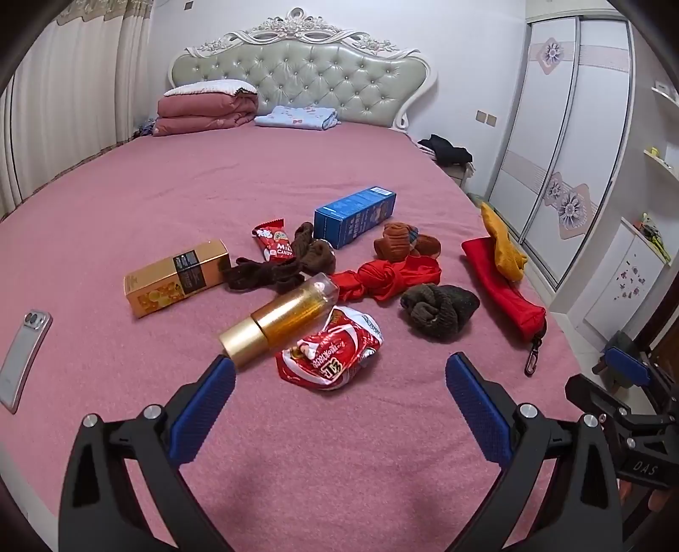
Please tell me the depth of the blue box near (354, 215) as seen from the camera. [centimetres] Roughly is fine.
Around 35 centimetres.
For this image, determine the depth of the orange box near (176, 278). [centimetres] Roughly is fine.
Around 23 centimetres.
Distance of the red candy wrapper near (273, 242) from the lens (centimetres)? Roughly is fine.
Around 32 centimetres.
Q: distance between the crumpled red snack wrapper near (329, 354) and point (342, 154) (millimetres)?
Around 802 millimetres.
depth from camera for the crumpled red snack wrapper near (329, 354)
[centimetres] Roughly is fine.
Around 20 centimetres.
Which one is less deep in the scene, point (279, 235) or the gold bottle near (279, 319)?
The gold bottle near (279, 319).
